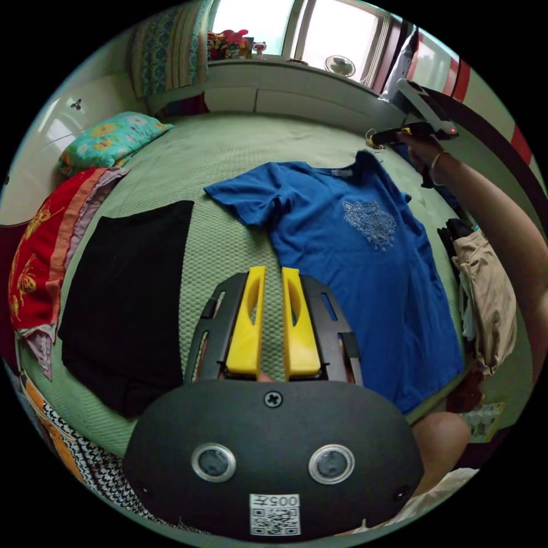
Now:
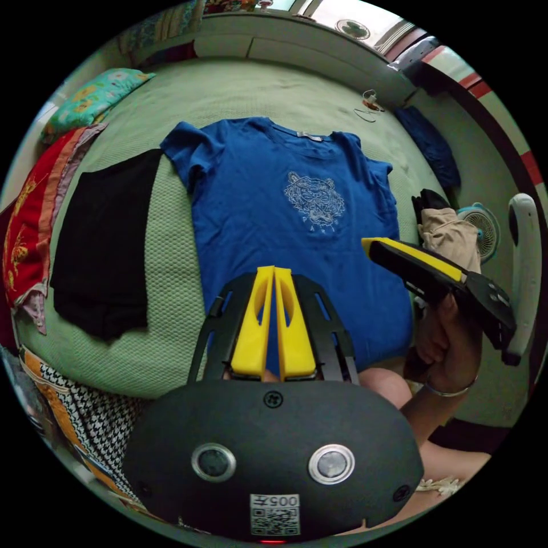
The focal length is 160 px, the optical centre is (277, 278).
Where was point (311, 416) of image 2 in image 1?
on the gripper
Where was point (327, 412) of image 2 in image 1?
on the gripper
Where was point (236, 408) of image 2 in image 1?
on the gripper
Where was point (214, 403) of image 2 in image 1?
on the gripper
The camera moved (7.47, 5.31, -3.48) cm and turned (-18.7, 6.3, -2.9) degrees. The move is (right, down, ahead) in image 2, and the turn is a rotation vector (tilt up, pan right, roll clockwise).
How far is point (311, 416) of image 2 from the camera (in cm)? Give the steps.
Match in image 1: it moves with the camera, so can't triangulate
Estimated depth ≈ 4.2 cm
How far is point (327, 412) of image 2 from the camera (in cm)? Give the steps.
Match in image 1: it moves with the camera, so can't triangulate
Estimated depth ≈ 4.3 cm
